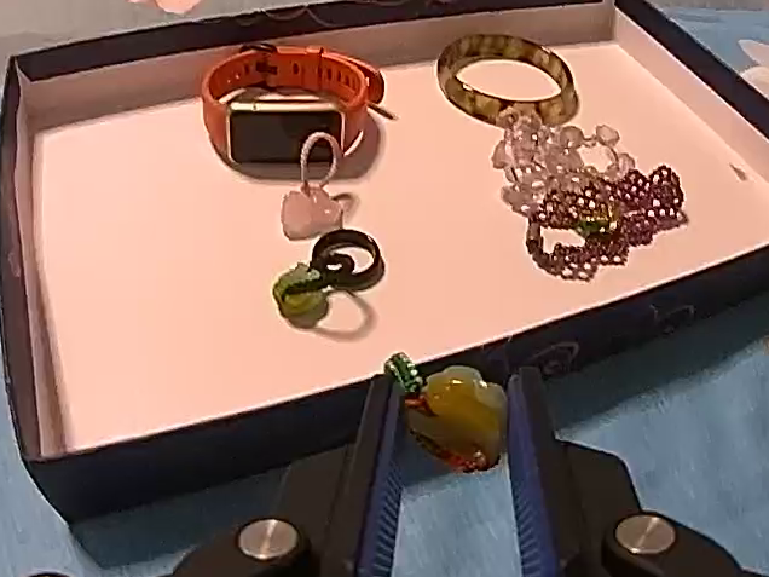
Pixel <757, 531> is 0.0 cm above the bed.
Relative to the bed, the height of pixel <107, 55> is 2.1 cm.
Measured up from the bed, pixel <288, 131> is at 1.6 cm.
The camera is 17.8 cm above the bed.
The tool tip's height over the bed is 6.7 cm.
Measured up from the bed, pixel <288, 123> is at 1.9 cm.
